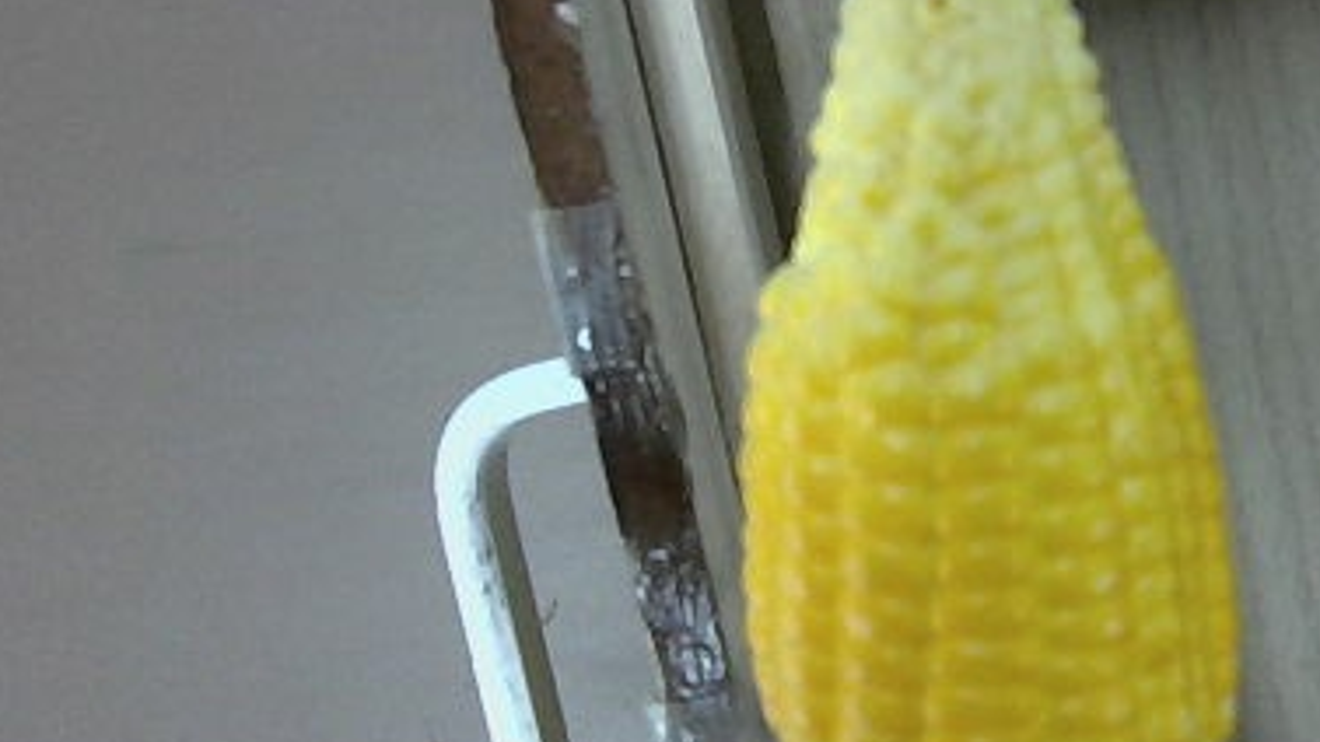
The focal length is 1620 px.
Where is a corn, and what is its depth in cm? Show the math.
Position in the image: (992, 603)
Edge pixels: (748, 511), (1220, 493)
Apparent size = √((1220 - 748)² + (511 - 493)²) = 472 px
Real size ≈ 3.9 cm
Distance from the camera = focal length × real size / apparent size = 1620 × 3.9 / 472 = 13.4 cm
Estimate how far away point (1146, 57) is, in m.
0.251
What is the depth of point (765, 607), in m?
0.136
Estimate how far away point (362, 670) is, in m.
0.394
